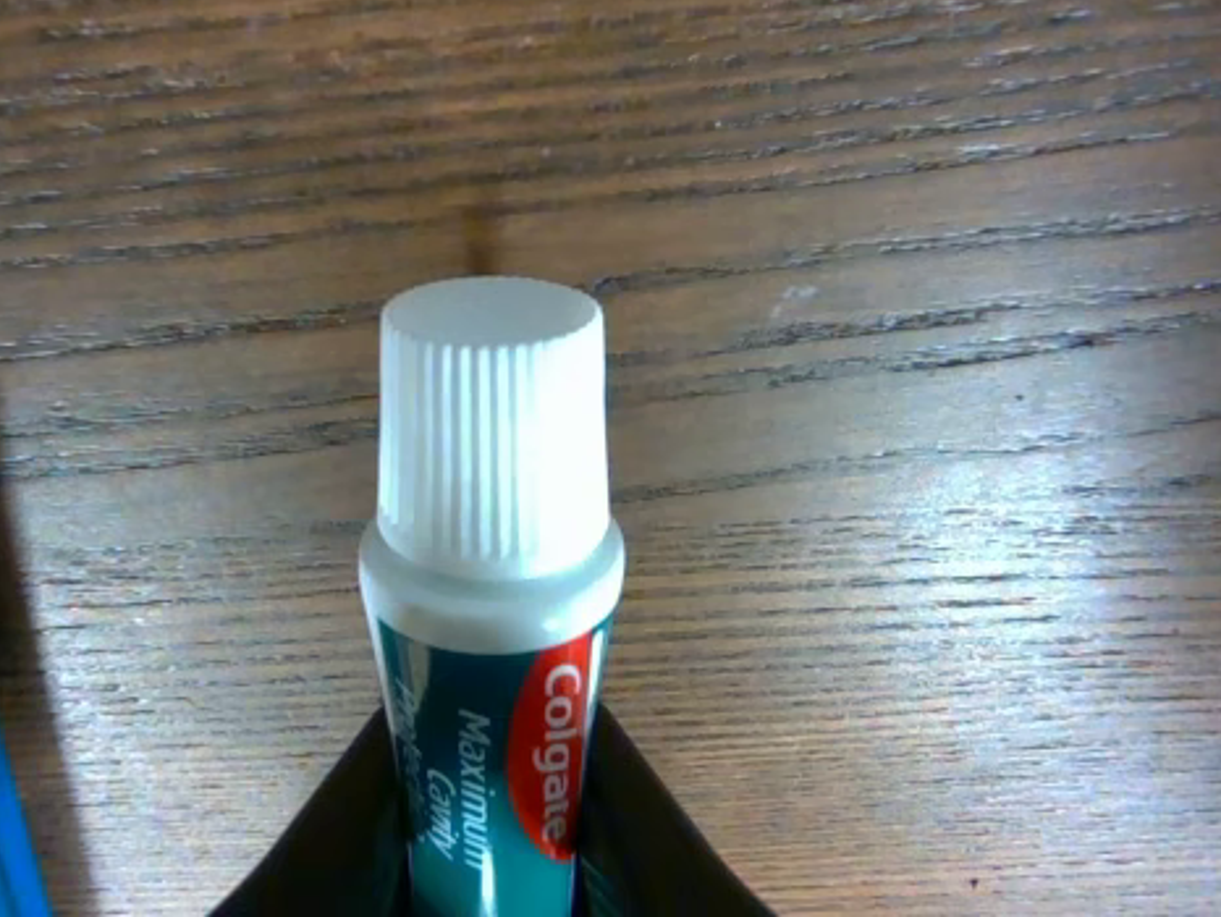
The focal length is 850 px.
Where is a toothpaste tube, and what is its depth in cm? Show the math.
Position in the image: (493, 548)
Edge pixels: (365, 597), (617, 597)
Size in pixels = 617 − 365 = 252 px
True size ≈ 1.9 cm
Depth = focal length × true size ÷ size in pixels = 850 × 1.9 ÷ 252 = 6.4 cm
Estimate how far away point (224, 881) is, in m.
0.108
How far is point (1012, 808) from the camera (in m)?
0.102
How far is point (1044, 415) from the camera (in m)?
0.078
